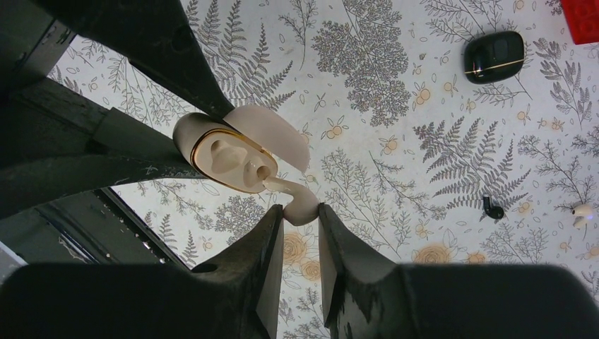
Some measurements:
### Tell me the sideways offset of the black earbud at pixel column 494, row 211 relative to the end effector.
My estimate is 8 in right.

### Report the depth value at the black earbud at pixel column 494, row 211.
13 in.

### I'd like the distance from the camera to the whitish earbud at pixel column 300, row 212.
I'd say 6 in.

